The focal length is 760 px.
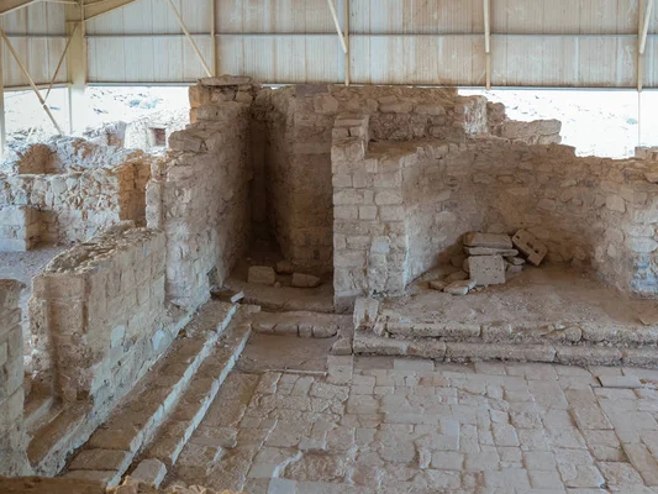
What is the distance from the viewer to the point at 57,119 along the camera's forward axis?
977 inches

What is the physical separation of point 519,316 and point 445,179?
2.12m

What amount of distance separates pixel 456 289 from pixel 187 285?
2929 millimetres

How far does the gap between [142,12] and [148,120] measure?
3.43m

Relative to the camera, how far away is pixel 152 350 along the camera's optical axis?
21.9 ft

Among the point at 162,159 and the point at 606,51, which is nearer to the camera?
the point at 162,159

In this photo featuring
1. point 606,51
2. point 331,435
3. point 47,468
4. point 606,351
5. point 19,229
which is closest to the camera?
point 47,468

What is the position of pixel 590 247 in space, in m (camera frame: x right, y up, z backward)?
(3.05, -0.01, -8.90)

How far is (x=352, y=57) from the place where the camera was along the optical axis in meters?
17.7

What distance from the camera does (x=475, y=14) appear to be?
16941 mm

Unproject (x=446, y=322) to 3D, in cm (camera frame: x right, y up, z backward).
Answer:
(118, -76, -766)

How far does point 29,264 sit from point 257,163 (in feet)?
10.6

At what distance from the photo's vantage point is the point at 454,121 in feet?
30.9

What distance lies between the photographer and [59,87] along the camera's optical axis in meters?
19.3

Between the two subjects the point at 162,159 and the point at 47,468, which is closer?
the point at 47,468

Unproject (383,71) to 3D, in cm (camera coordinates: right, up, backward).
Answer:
(125, 406, -1759)

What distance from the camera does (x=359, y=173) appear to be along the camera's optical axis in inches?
319

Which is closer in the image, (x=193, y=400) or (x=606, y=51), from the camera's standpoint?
(x=193, y=400)

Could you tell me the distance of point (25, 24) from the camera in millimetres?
17648

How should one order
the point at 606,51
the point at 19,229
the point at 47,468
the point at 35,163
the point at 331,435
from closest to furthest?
1. the point at 47,468
2. the point at 331,435
3. the point at 19,229
4. the point at 35,163
5. the point at 606,51

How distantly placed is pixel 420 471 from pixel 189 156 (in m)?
4.15

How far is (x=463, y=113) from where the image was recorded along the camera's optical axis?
30.8 ft

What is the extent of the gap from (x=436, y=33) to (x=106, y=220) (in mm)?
9737
